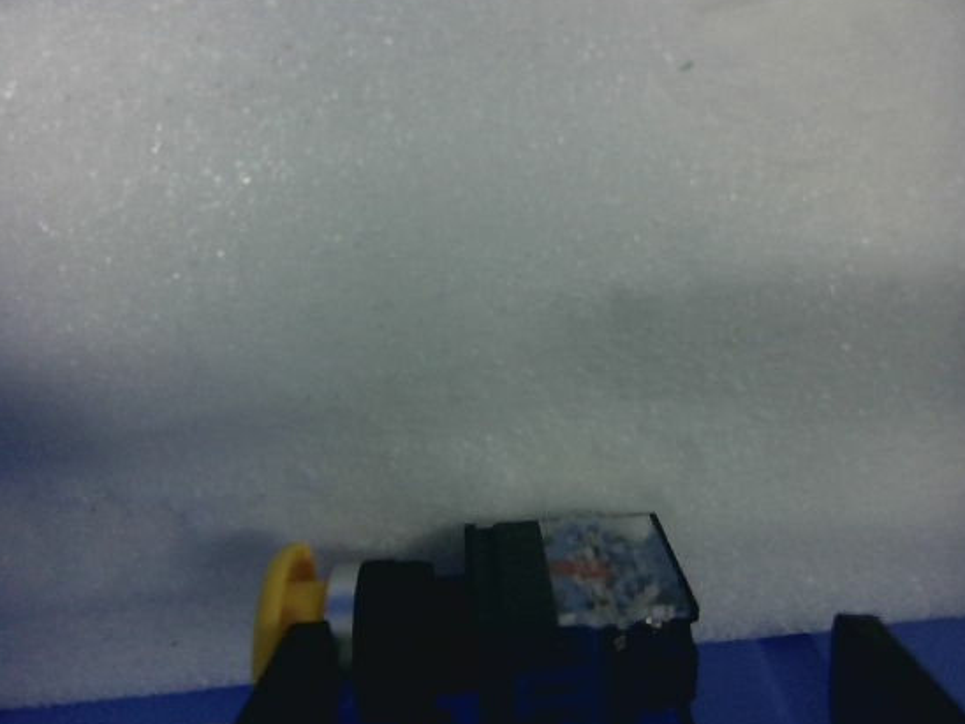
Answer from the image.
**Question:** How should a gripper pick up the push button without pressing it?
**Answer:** Hold the dark body, not the cap

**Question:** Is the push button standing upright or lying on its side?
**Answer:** It is lying on its side.

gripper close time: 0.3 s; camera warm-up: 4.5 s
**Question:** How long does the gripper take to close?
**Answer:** The gripper takes 0.3 s to close.

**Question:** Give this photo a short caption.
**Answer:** Yellow-capped button against pale foam

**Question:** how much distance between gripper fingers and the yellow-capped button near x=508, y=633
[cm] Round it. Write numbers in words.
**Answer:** three centimetres

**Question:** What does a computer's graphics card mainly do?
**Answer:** Renders images for the display

